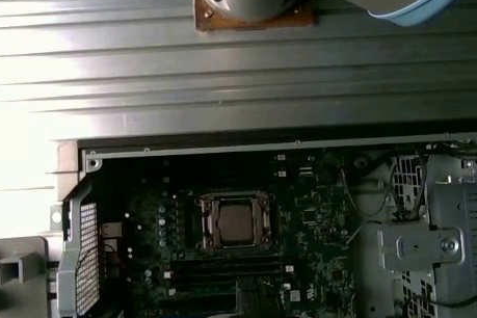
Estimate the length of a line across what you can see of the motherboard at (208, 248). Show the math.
True span ≈ 28.5 cm
Edges: (118, 253), (348, 241)
Span in pixels = sqrt((348 - 118)^2 + (253 - 241)^2) = 230 px
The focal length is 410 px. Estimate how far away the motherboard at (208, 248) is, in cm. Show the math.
Distance = focal length * true span / span in pixels = 410 * 28.5 / 230 = 50.8 cm
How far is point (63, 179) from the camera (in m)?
0.38
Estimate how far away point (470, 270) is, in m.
0.43
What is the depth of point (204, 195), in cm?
51.7
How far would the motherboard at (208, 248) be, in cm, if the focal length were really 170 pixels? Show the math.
Distance = focal length * true span / span in pixels = 170 * 28.5 / 230 = 21.1 cm
